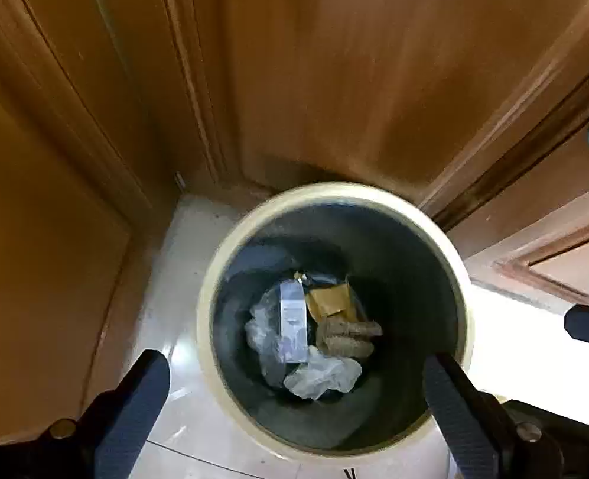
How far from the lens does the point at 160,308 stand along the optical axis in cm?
47.9

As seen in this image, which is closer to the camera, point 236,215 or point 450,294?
point 450,294

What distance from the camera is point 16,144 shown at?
0.171 m

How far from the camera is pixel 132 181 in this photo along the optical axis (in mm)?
347

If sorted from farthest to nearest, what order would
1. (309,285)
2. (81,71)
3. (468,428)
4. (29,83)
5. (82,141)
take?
(309,285), (82,141), (81,71), (29,83), (468,428)

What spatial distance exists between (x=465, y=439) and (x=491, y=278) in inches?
17.93

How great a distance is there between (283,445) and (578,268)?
0.373m

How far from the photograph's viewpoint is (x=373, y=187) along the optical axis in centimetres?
34.3

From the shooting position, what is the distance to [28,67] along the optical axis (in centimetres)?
15.5

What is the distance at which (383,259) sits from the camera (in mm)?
400

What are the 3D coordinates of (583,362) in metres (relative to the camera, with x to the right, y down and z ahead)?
(0.572, 0.231, 0.518)

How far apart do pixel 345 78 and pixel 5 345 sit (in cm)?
30.1

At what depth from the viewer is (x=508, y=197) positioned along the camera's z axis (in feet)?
0.864

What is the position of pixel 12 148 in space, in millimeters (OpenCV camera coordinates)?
(-172, -58, 169)

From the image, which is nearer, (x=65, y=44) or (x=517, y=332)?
(x=65, y=44)

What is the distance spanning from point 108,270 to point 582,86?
0.426 m

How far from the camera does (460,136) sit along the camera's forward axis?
0.754ft

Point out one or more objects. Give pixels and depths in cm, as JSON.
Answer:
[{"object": "white carton", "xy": [292, 317], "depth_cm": 47.3}, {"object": "brown paper packet", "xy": [328, 302], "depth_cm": 48.5}, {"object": "cream round trash bin", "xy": [218, 266], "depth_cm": 26.0}]
